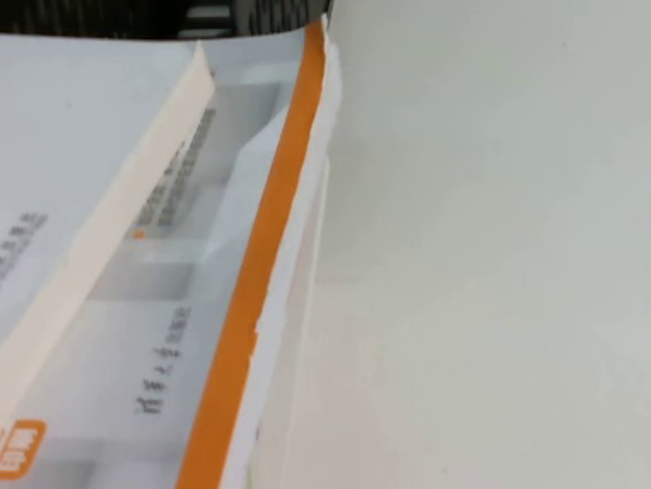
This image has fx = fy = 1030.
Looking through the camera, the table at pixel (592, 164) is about 41.0 cm away.
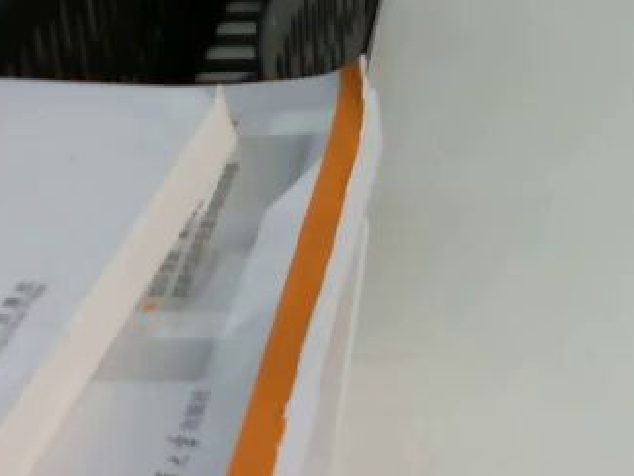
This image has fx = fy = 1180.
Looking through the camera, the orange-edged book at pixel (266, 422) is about 21.8 cm away.
